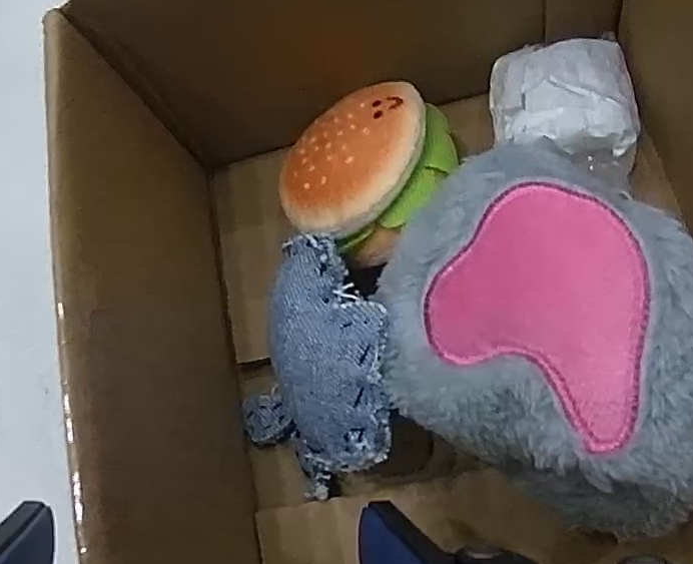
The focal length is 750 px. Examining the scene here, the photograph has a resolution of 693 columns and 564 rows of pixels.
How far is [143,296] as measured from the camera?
154 millimetres

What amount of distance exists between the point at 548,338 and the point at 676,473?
0.108 feet

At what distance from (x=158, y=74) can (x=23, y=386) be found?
124 mm

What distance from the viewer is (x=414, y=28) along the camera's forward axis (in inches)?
7.11

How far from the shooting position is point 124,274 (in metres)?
0.148

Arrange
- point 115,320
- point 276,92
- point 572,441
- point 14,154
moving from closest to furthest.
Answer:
point 572,441 → point 115,320 → point 276,92 → point 14,154

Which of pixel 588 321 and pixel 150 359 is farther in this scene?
pixel 150 359

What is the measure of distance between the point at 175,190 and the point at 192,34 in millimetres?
42

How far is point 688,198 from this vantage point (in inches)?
6.80

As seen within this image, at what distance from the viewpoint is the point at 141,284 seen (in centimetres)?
15.6

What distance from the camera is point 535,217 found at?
0.132 meters

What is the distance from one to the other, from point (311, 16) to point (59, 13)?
0.059m

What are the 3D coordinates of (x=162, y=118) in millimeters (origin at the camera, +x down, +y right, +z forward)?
(-45, -49, 194)

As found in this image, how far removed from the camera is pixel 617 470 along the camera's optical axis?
0.116m

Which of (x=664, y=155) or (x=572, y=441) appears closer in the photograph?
(x=572, y=441)

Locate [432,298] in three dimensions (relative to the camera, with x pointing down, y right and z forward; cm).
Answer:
(0.3, 1.6, 14.2)

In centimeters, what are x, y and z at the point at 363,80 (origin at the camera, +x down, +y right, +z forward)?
(-5.4, 0.6, 19.7)

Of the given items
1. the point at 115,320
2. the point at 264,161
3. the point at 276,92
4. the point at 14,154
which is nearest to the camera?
the point at 115,320

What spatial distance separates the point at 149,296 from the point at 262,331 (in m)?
0.051

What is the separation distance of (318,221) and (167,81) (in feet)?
0.181

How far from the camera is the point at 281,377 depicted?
16.7 cm

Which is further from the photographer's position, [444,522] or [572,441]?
[444,522]

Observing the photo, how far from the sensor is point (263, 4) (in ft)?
0.545
